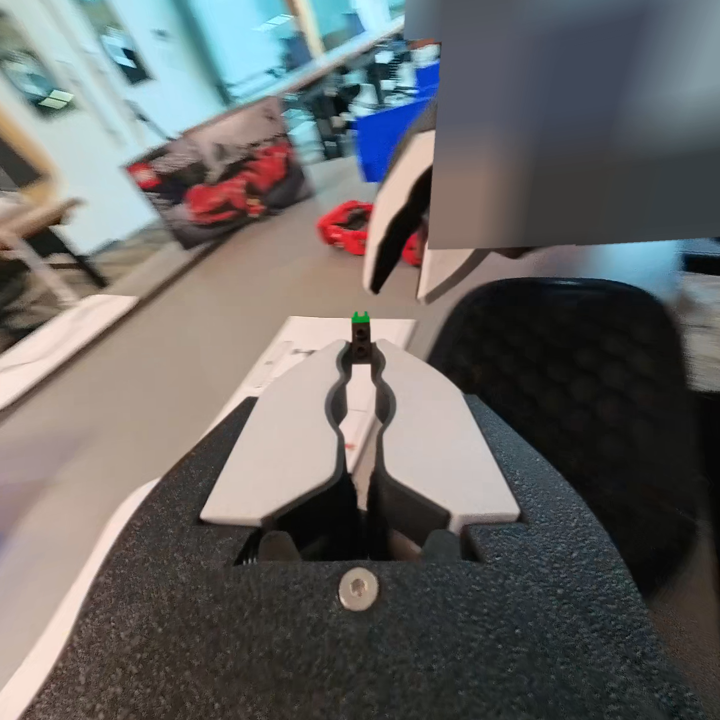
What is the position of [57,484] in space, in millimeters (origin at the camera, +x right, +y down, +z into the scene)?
(-244, 101, 259)

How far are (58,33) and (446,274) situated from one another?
17.994 feet

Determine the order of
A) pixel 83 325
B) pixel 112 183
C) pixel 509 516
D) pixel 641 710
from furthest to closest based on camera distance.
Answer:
1. pixel 112 183
2. pixel 83 325
3. pixel 509 516
4. pixel 641 710

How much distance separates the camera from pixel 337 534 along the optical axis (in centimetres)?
16.0

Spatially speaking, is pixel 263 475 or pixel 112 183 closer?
pixel 263 475

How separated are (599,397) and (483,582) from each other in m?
0.14

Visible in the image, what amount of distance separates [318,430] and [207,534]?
0.03m

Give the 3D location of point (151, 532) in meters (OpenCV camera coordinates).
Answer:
(-0.040, 0.033, 0.061)

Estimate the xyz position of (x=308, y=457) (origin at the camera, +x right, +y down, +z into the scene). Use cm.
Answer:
(-1.2, 2.3, 7.6)

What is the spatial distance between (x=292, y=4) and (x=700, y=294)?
4668 millimetres

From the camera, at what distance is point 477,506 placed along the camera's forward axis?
65 mm

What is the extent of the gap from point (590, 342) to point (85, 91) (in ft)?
17.75

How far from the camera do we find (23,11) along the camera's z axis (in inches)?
121.93

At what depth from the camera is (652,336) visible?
166 mm

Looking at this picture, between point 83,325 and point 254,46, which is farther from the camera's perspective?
point 254,46

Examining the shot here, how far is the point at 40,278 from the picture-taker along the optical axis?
380.9 centimetres

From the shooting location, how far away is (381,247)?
150mm

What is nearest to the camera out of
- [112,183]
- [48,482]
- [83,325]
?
[48,482]

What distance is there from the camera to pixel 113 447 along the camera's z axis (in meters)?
0.27

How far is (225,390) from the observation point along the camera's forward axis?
27.5 centimetres

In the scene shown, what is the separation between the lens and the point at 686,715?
0.131 feet

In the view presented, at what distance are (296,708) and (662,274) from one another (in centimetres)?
29.3

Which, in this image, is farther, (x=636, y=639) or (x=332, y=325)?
(x=332, y=325)
